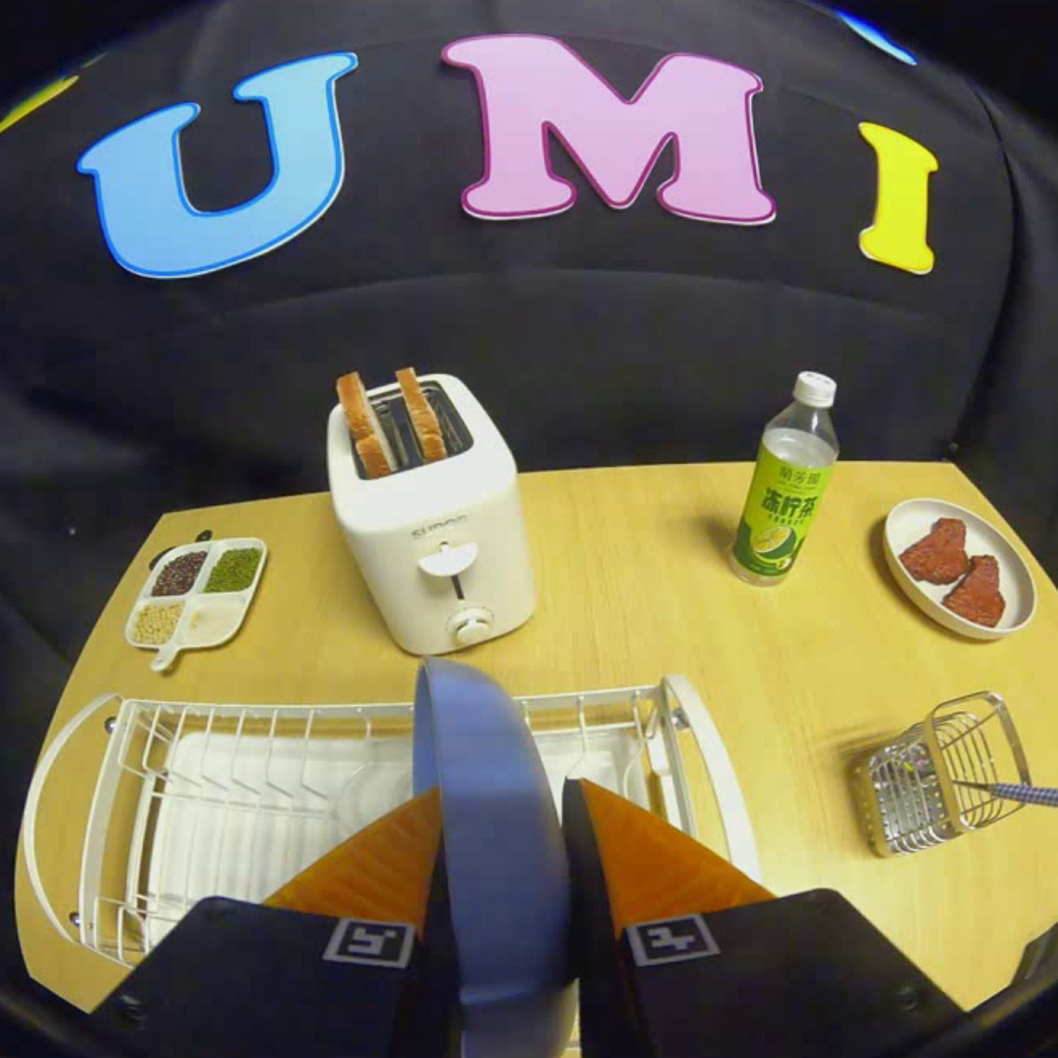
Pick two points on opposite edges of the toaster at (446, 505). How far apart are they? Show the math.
Real span ≈ 11.3 cm
Edge pixels: (339, 524), (519, 493)
Span in the image = √((519 - 339)² + (524 - 493)²) = 183 px
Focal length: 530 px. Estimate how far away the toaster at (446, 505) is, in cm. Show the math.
Distance = focal length · real span / span in the image = 530 · 11.3 / 183 = 32.7 cm
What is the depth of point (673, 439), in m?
0.632
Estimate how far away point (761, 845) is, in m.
0.289
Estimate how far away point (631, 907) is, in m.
0.077
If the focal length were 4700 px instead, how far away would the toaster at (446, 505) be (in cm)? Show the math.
Distance = focal length · real span / span in the image = 4700 · 11.3 / 183 = 290.2 cm
